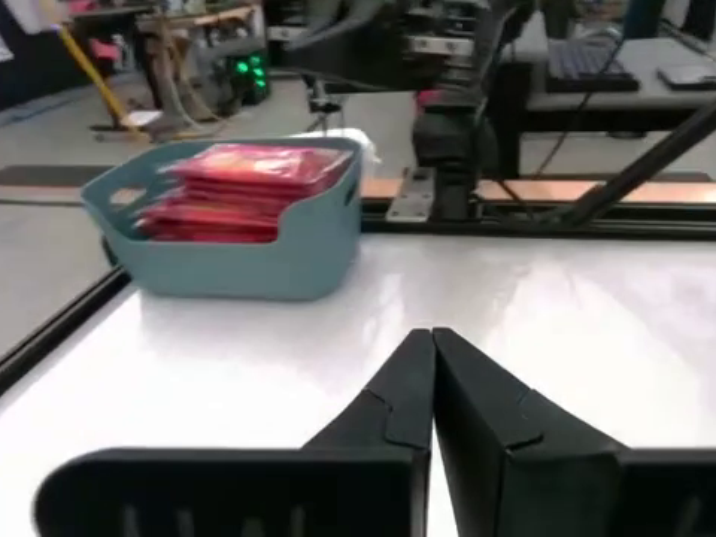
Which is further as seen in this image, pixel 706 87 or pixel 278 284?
pixel 706 87

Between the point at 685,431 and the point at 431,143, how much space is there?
1.179 ft

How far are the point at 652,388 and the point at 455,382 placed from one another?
0.346 m

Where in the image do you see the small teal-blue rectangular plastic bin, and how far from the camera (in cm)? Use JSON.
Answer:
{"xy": [258, 257], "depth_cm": 46.3}

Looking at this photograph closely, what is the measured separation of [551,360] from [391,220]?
275mm

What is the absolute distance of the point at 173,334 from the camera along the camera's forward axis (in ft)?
1.578

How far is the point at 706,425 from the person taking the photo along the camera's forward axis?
316 mm

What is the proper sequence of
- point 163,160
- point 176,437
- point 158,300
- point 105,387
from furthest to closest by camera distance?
point 163,160 → point 158,300 → point 105,387 → point 176,437

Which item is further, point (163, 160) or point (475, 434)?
point (163, 160)

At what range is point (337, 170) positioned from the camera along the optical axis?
1.690 ft

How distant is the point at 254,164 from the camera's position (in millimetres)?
511

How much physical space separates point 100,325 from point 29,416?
0.117 meters

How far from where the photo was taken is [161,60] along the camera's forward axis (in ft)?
14.969

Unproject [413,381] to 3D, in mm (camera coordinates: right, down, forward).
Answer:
(9, 18, 77)

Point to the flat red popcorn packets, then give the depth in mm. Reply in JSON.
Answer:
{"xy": [258, 169], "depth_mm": 501}

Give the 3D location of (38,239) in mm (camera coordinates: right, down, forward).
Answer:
(-1771, -161, 2782)

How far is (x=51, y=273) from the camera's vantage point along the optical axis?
241.8 cm

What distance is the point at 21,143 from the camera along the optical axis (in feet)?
15.028

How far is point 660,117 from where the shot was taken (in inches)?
29.98
